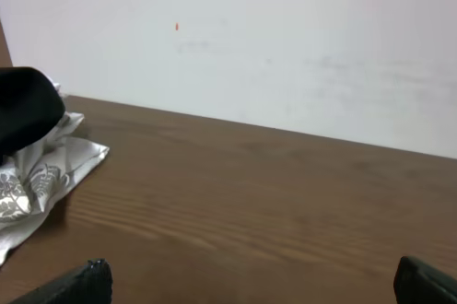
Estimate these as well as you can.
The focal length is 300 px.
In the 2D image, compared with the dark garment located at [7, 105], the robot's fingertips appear lower.
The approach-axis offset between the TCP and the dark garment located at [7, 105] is 21 cm.
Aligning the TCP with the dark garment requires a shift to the left.
